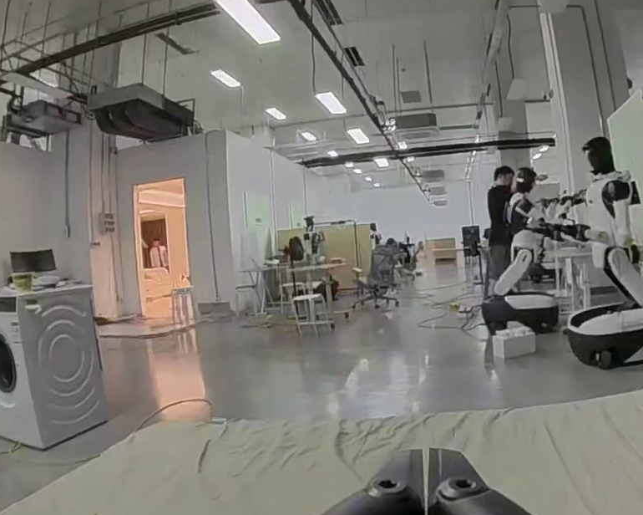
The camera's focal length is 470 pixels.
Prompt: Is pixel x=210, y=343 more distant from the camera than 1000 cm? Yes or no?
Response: No

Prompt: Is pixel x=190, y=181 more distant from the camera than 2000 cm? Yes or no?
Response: No

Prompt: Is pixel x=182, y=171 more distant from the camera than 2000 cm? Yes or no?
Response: No

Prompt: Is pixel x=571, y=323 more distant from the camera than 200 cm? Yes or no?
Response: Yes

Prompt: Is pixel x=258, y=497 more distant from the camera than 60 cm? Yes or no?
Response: Yes

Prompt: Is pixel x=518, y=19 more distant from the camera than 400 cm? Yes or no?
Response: Yes

